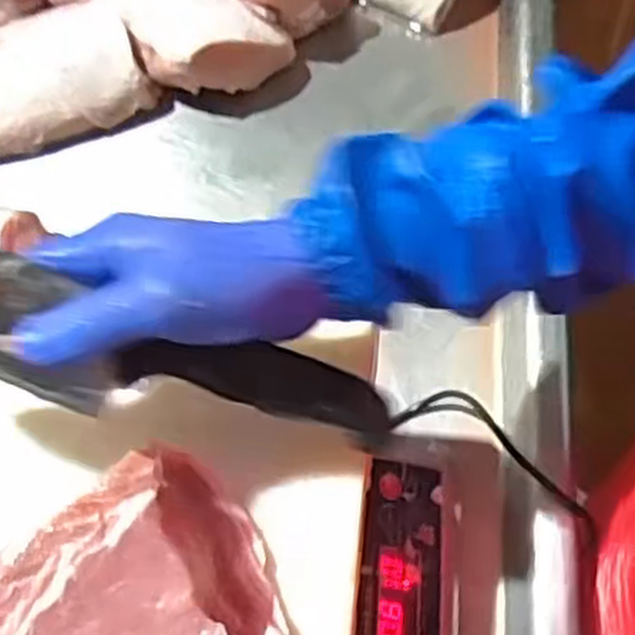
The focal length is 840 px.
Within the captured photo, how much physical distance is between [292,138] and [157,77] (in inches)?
4.35

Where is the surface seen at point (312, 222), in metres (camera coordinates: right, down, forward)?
(0.000, -0.038, 0.359)

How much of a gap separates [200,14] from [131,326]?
0.418m

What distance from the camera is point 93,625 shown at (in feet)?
1.159

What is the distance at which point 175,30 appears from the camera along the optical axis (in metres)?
0.692

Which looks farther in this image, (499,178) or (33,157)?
(33,157)

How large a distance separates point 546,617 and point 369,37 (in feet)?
1.667

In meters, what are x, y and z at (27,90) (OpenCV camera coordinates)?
(-0.212, -0.165, 0.694)

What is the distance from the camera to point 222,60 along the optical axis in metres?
0.679

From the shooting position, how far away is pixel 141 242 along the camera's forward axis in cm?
36.4

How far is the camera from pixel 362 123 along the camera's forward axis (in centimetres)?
70.9

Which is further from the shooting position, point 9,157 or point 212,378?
point 9,157

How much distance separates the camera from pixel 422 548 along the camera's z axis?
49.6 centimetres

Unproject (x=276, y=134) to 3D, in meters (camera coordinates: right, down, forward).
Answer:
(-0.028, -0.141, 0.700)

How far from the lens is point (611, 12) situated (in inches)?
69.84

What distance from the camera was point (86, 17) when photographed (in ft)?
2.359

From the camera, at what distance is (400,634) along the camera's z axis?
476 mm

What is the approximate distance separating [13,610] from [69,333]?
0.383ft

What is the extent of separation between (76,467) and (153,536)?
10.6cm

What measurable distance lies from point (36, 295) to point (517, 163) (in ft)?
0.669

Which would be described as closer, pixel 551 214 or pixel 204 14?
pixel 551 214
